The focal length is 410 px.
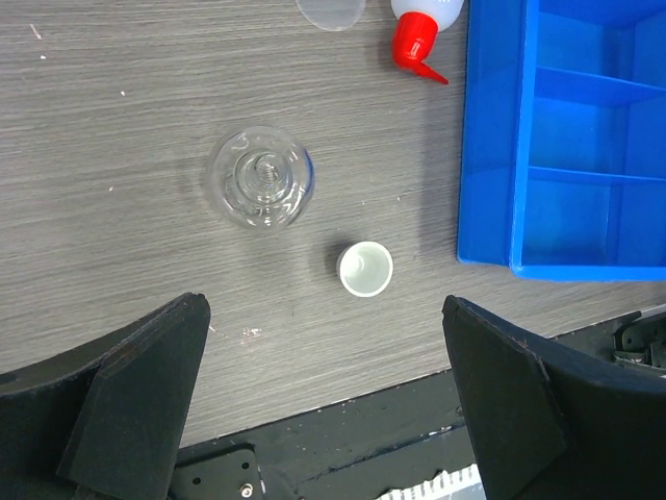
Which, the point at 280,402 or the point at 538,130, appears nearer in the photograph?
the point at 280,402

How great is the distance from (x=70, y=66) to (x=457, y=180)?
0.33 metres

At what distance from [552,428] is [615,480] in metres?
0.01

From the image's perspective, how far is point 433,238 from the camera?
1.272 ft

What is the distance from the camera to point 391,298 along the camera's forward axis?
38.0cm

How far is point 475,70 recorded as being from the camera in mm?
351

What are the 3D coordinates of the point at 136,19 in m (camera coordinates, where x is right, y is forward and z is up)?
(-0.149, 0.306, 0.176)

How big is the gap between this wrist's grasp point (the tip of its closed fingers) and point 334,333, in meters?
0.23

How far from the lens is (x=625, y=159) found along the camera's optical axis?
0.41 m

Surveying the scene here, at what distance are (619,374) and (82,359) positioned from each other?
0.11 meters

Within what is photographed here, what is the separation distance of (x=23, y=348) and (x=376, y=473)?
316mm

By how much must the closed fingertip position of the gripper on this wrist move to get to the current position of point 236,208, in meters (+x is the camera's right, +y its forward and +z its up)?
(-0.064, 0.134, 0.048)

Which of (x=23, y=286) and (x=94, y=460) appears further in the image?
(x=23, y=286)

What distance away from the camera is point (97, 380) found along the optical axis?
0.255 feet

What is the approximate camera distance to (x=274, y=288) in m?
0.35

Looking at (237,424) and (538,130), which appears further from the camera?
(538,130)

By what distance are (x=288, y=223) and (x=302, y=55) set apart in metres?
0.15

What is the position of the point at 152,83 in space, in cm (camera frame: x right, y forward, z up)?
(-14.0, 31.2, 13.0)

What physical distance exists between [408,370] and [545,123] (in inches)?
11.10

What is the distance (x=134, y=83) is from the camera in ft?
1.01

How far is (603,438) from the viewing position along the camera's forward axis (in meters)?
0.06

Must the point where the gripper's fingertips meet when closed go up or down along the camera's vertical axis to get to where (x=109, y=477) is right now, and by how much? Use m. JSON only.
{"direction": "down", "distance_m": 0.028}

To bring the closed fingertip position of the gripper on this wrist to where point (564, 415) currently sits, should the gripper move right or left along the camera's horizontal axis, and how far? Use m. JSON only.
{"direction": "right", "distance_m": 0.045}

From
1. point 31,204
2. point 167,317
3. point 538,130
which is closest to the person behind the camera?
point 167,317

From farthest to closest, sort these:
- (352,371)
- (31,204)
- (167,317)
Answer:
(352,371), (31,204), (167,317)

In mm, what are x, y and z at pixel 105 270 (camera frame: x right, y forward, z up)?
(-176, 312, -14)

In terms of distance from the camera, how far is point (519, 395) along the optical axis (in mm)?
90
